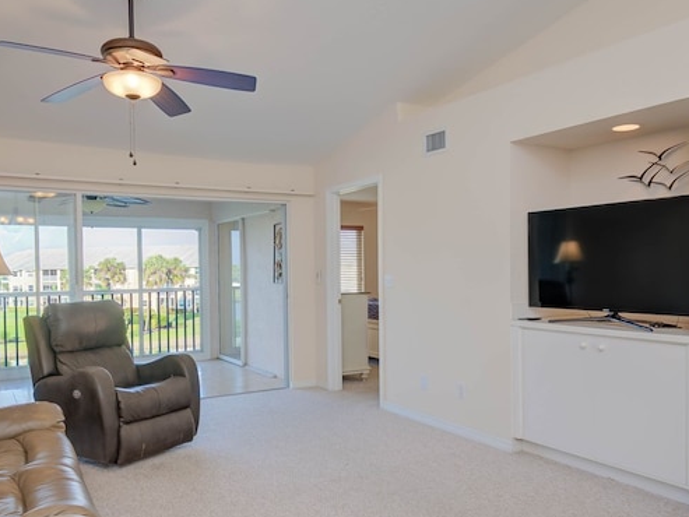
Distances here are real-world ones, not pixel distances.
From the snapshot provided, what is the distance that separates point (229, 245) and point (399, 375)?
3.46 m

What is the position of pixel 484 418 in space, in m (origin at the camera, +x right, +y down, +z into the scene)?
(0.99, 1.13, 3.87)

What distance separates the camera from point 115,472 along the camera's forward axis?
10.6 ft

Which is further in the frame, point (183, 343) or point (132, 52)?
point (183, 343)

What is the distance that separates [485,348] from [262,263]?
3268 millimetres

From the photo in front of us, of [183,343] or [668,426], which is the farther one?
[183,343]

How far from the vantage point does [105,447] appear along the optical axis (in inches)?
126

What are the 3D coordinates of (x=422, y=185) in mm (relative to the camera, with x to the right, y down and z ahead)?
(623, -586, 4390)

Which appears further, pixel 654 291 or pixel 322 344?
pixel 322 344

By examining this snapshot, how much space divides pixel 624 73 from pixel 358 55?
1699mm

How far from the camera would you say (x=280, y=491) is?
2972 millimetres

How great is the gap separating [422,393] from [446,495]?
147 centimetres

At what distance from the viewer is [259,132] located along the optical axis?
4.81m

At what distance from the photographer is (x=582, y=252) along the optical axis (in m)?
3.43

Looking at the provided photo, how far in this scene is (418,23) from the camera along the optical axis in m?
3.61

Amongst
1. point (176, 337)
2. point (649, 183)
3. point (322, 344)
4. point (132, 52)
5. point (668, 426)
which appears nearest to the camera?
point (132, 52)

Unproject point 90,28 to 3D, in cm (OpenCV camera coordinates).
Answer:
(-148, -134, 312)

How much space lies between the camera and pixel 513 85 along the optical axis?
12.1 ft

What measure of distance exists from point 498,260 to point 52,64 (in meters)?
3.21

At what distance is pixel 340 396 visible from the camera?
5.25 m

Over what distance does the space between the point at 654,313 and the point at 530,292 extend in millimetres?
827

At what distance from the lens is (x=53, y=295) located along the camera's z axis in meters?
4.63

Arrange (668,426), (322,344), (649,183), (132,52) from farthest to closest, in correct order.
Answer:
(322,344) → (649,183) → (668,426) → (132,52)
